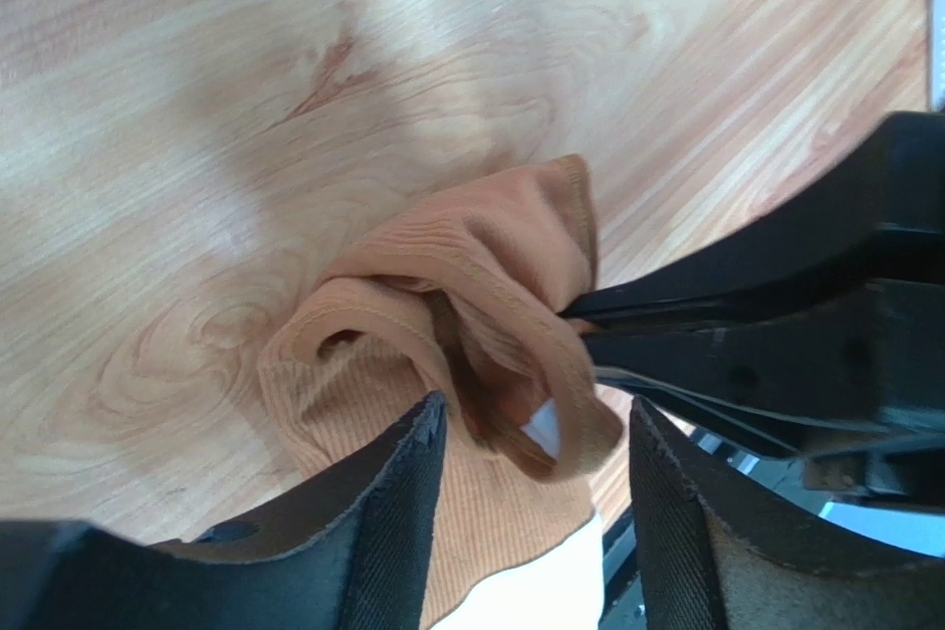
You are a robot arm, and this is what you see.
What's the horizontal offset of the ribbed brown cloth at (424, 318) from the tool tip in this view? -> left 2.4 cm
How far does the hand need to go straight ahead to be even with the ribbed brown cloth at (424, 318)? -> approximately 1.1 cm
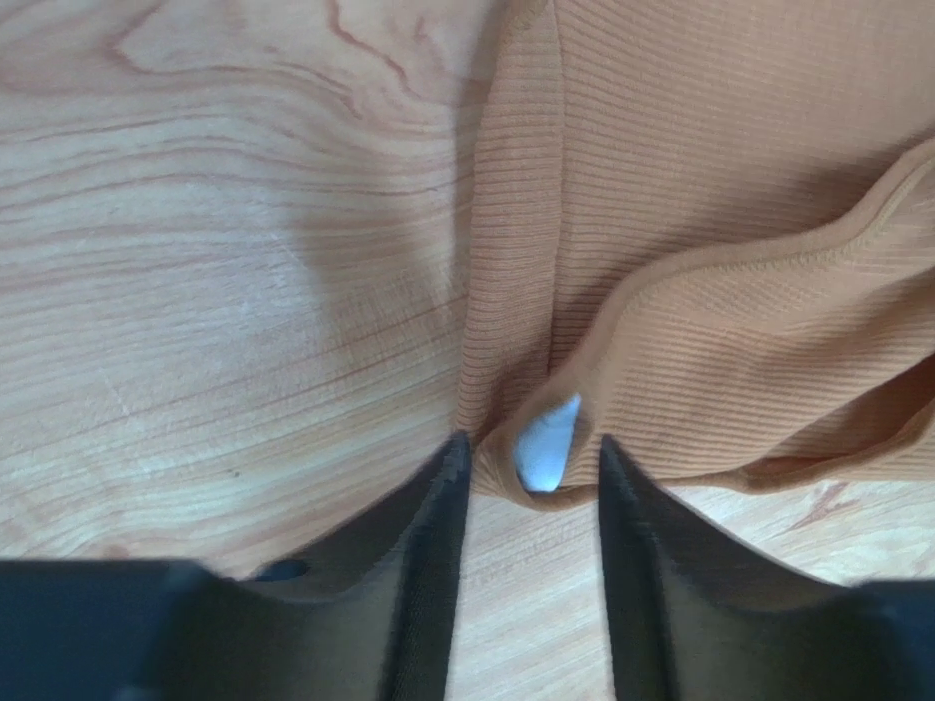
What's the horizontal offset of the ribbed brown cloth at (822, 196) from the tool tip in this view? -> right 7.4 cm
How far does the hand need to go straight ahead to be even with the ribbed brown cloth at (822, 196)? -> approximately 6.0 cm
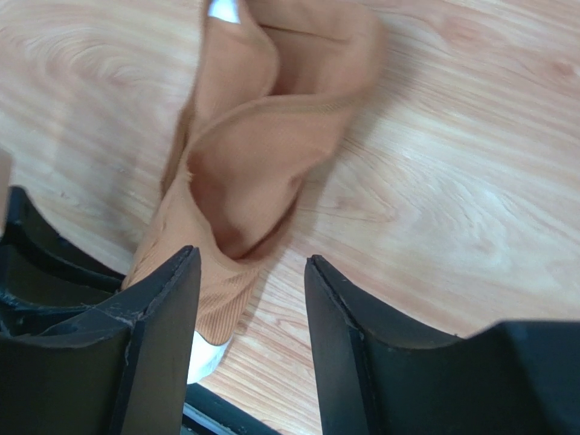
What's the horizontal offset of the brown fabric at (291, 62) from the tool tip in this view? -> right 2.0 cm
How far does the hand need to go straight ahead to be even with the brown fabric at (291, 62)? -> approximately 10.6 cm
